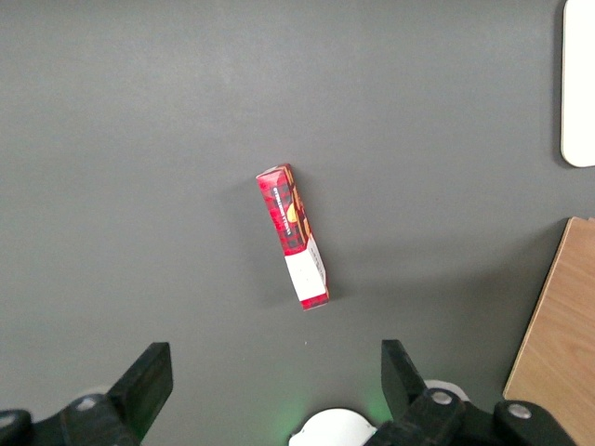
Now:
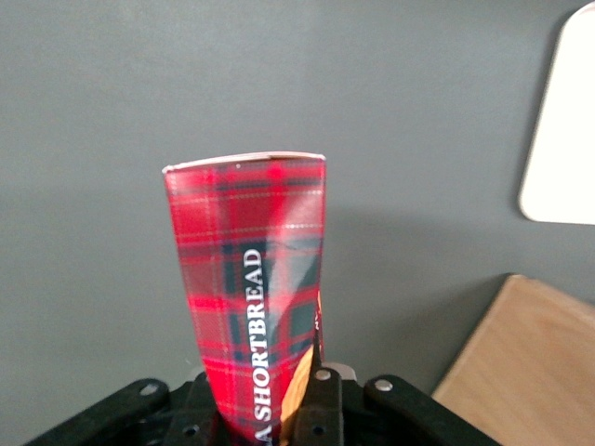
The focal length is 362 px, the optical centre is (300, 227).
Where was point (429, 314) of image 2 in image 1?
[502, 267]
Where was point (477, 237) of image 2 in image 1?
[530, 192]
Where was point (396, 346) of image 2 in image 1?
[479, 300]
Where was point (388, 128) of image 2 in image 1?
[435, 119]
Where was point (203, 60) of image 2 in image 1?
[285, 99]
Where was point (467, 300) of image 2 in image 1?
[534, 248]
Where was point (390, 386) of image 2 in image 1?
on the gripper
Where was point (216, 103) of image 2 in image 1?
[299, 129]
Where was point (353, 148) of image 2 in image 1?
[411, 140]
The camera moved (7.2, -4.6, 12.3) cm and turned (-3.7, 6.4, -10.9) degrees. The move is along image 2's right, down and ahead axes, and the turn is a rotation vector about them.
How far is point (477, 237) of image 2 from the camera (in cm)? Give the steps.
Same point in image 1: (530, 192)
Lens distortion: small
Without the rotation = (530, 192) rotated by (3.7, -6.4, 10.9) degrees = (482, 209)
Parallax in y = 209 − 237 = -28 px
Pixels from centre = 209 − 227 = -18 px
Depth = (focal length × move down − pixels from centre × move ahead) / parallax = (362 × (-4.6) − (-18) × 12.3) / (-28) = (-1665.2 − (-221.4)) / (-28) = -1443.8 / (-28) = 51.6 cm
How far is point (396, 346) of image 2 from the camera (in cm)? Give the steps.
Same point in image 1: (479, 300)
Lens distortion: small
Without the rotation = (479, 300) rotated by (3.7, -6.4, 10.9) degrees = (416, 300)
Parallax in y = 300 − 346 = -46 px
Pixels from centre = 300 − 227 = 73 px
Depth = (focal length × move down − pixels from centre × move ahead) / parallax = (362 × (-4.6) − 73 × 12.3) / (-46) = (-1665.2 − 897.9) / (-46) = -2563.1 / (-46) = 55.7 cm
